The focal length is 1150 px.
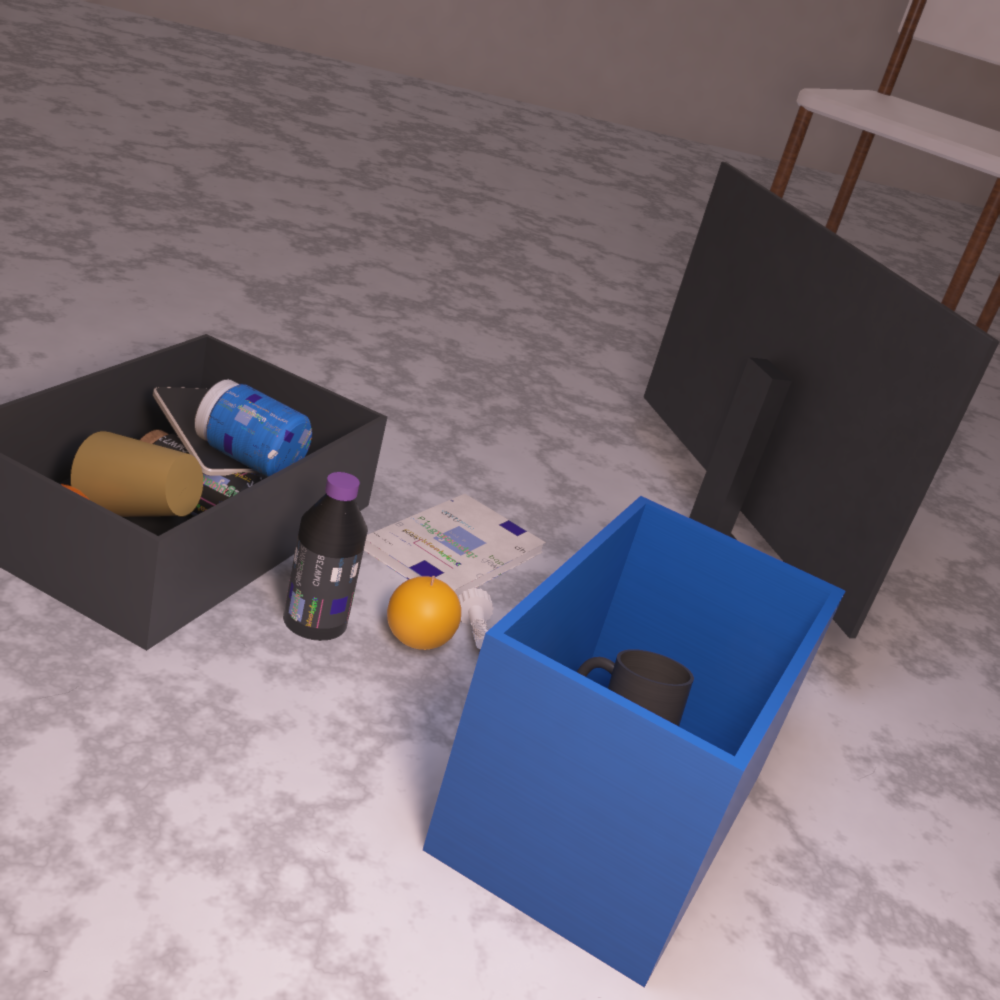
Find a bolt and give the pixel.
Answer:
[476,612]

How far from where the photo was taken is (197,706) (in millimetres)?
1000

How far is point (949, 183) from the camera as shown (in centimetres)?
424.2

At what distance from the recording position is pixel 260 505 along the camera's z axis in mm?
1125

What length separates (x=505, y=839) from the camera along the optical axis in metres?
0.873

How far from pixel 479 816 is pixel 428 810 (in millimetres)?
94

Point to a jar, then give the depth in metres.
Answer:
(252, 427), 1.168 metres

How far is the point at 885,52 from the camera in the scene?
3968mm

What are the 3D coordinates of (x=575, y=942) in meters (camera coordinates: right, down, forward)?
(0.058, 0.337, 0.874)

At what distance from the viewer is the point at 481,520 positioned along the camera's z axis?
1.367 meters

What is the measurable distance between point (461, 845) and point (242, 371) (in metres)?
0.691

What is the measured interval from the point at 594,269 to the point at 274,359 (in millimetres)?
968

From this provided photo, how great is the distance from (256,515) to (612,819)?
1.614 feet

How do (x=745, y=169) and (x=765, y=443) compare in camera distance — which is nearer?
(x=765, y=443)

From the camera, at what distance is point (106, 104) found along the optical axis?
2.611 m

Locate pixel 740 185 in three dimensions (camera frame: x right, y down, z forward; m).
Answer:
(0.287, -0.375, 1.369)

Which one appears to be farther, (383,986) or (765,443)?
(765,443)

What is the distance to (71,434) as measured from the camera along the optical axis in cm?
122.7

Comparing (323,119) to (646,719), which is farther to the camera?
(323,119)
